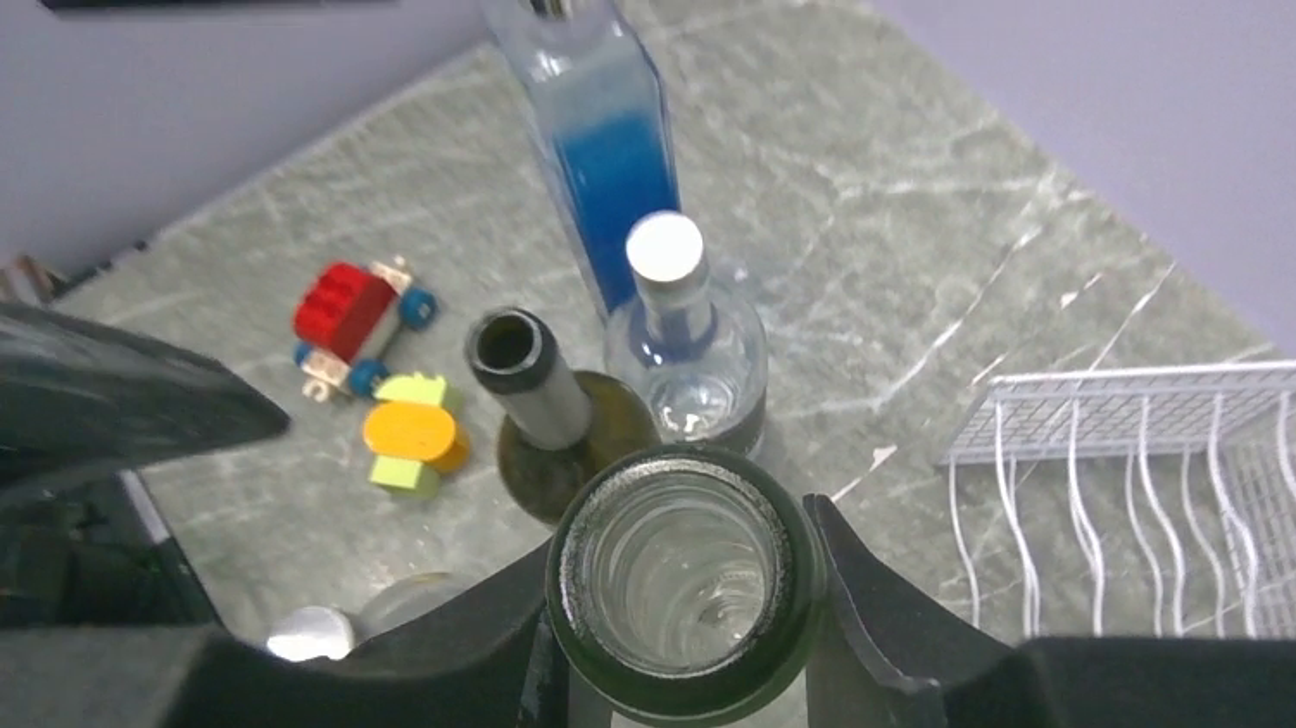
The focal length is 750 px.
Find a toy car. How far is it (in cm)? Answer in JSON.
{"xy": [363, 301], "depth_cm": 51.5}
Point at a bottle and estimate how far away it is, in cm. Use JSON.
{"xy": [684, 335], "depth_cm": 36.8}
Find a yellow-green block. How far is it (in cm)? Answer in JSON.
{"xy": [404, 475], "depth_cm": 49.7}
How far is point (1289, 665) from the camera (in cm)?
3.3
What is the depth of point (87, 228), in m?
0.599
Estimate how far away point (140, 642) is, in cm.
3.4
